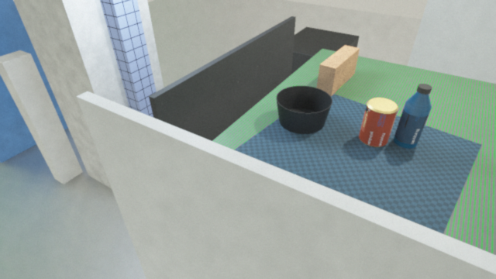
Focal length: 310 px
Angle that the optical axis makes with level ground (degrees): 37°
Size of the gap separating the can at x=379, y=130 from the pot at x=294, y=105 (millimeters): 87 millimeters
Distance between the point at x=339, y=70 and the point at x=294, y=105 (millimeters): 201 millimeters
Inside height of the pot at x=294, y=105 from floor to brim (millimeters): 71 millimeters
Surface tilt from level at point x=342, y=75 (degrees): 90°
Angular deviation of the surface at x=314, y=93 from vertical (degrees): 9°
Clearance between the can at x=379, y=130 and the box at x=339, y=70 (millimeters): 209 millimeters
